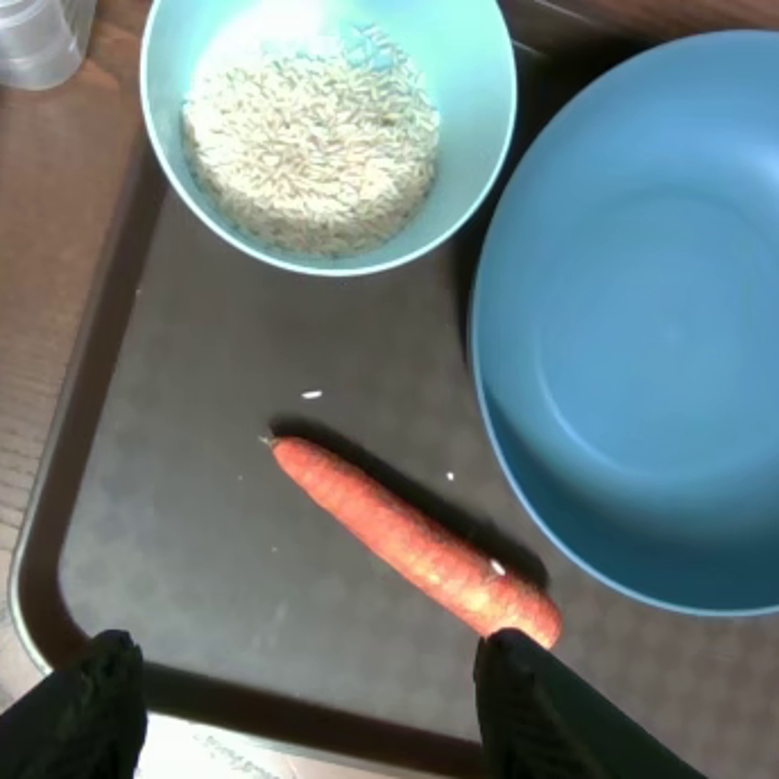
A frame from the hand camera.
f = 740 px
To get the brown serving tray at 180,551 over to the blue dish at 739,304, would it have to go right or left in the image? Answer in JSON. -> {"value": "right"}
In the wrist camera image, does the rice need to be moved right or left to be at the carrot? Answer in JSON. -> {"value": "right"}
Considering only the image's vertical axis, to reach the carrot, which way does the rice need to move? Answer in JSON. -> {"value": "down"}
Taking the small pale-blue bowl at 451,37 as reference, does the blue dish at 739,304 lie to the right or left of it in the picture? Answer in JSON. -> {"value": "right"}
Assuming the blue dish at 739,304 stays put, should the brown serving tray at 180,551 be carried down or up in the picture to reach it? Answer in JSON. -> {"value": "up"}
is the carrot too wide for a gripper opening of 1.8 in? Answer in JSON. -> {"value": false}
